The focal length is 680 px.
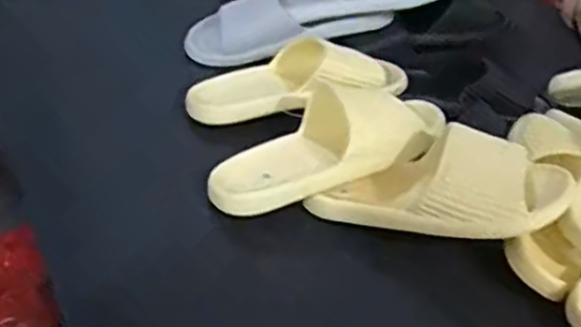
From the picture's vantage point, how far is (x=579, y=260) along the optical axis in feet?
2.050

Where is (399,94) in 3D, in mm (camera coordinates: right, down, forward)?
(132, -84, 809)

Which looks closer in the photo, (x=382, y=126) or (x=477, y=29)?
(x=382, y=126)

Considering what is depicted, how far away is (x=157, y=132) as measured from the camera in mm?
764

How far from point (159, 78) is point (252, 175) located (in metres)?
0.256

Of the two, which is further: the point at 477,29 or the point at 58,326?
the point at 477,29

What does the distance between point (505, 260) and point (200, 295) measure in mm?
292

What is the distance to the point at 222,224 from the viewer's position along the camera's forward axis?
2.174 feet

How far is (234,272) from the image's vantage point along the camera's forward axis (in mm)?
662

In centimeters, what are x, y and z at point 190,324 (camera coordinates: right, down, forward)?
(-9.7, 15.6, 66.5)

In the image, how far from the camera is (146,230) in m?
0.689

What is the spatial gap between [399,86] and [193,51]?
275mm

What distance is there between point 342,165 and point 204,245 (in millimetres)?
157

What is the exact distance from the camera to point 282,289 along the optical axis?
0.664 meters

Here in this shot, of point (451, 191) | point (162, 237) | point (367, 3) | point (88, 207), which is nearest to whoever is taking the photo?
point (451, 191)

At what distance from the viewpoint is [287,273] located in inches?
26.05

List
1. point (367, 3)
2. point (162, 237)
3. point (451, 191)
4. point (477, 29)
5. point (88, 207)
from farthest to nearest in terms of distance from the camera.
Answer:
point (477, 29) → point (367, 3) → point (88, 207) → point (162, 237) → point (451, 191)

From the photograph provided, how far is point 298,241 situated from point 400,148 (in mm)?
137

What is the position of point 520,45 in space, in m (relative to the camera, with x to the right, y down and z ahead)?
(0.343, -0.175, 0.988)

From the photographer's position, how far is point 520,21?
39.47 inches

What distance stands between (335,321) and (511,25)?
567 mm

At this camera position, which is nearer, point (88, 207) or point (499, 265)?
point (499, 265)

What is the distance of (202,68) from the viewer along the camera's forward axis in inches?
34.44
